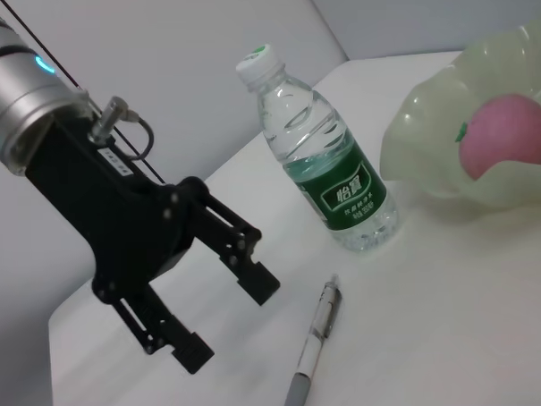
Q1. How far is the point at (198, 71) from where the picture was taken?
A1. 80 centimeters

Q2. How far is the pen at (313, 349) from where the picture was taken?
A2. 38 centimeters

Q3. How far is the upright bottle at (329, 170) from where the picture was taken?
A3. 40 centimeters

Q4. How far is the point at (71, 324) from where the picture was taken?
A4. 70 centimeters

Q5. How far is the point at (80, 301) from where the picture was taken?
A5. 75 centimeters

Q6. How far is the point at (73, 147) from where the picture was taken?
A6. 31 centimeters

